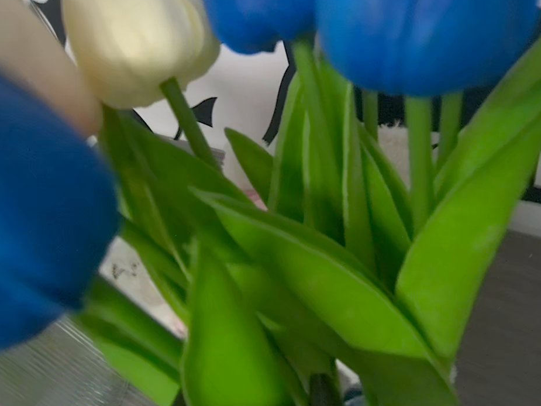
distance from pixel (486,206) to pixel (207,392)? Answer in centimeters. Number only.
6.6
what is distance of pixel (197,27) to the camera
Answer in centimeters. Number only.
9.1
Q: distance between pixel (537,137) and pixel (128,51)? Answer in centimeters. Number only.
8.9
